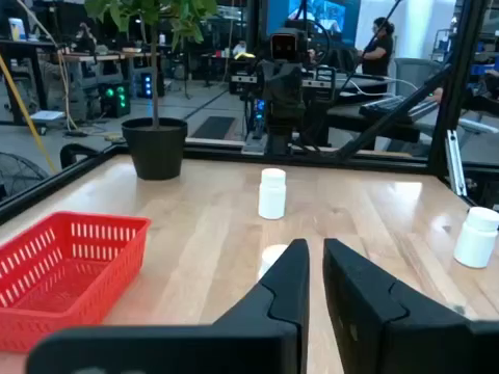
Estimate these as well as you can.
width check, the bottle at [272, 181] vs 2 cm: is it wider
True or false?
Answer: True.
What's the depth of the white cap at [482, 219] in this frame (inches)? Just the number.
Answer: 15.9
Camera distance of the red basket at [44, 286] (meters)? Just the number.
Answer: 0.335
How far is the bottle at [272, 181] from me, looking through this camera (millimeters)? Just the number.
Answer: 495
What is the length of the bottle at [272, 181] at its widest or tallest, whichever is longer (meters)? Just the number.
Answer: 0.076
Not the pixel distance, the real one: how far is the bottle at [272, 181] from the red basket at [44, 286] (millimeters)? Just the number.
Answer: 298
